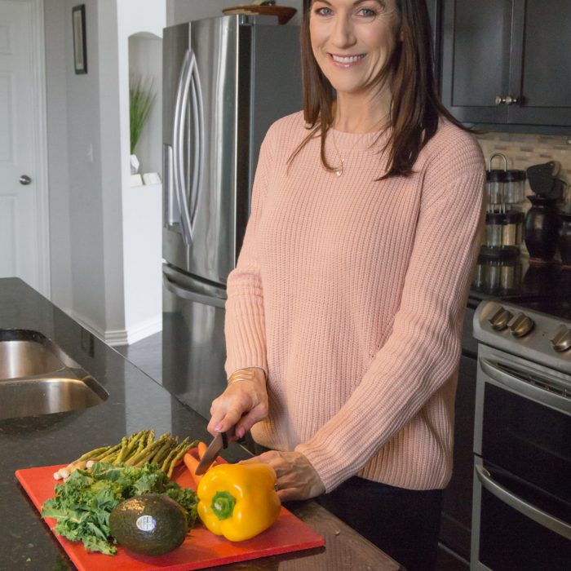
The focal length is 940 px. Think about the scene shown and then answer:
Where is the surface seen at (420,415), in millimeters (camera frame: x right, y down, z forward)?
(236, 228, 1641)

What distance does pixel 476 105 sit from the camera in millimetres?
3322

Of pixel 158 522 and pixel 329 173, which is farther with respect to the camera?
pixel 329 173

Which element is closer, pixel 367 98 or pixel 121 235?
pixel 367 98

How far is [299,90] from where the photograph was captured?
3.90 m

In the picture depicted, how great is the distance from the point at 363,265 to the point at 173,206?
2786mm

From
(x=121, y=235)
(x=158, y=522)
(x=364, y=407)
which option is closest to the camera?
(x=158, y=522)

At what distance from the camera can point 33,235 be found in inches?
262

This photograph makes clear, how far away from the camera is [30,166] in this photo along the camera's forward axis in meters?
6.55

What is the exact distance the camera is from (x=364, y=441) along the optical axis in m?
1.52

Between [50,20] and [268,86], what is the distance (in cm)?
315

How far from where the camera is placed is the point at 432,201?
1.56m

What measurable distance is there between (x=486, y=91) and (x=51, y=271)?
169 inches

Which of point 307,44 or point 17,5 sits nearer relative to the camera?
point 307,44

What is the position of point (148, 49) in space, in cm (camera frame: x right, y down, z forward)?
(-97, -167, 663)

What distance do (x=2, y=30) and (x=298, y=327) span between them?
5.34 m

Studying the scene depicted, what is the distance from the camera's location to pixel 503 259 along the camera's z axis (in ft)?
11.4

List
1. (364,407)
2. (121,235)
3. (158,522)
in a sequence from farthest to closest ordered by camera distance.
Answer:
1. (121,235)
2. (364,407)
3. (158,522)

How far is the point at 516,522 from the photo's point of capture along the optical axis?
110 inches

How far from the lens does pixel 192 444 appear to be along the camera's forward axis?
1536 millimetres

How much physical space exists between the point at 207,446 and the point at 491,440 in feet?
4.97

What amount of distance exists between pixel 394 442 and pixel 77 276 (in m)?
5.25

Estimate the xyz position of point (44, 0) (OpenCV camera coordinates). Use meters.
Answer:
(-1.65, -1.95, 6.42)
